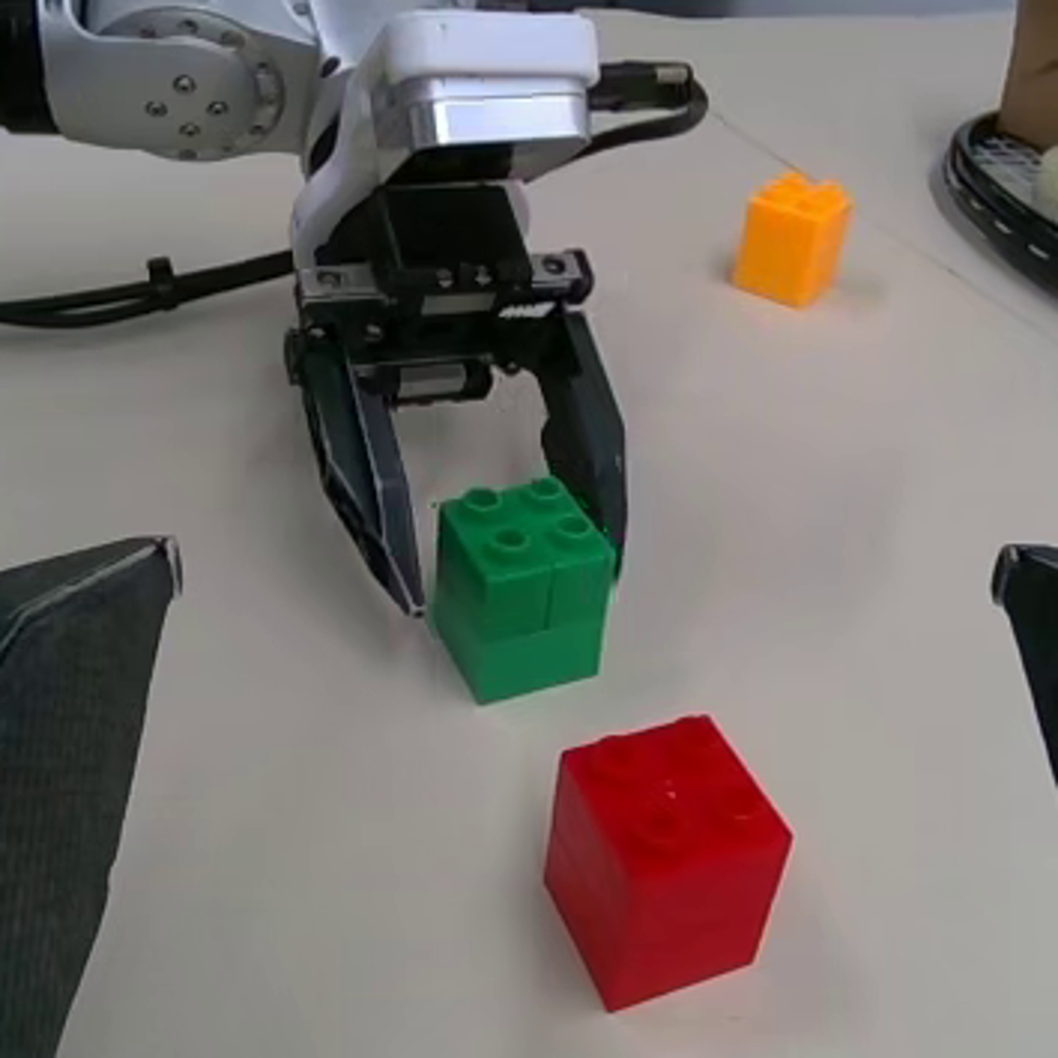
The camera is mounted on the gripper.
The location of the orange-yellow cube at (793, 222): how do I move the red cube at (667, 850) there, using the camera's left/right, up/down and forward/back?
Answer: 7.9 centimetres right; 16.2 centimetres up; 25.0 centimetres forward.
Is the orange-yellow cube at (793, 222) less broad than 7.5 centimetres? True or false?
Answer: True.
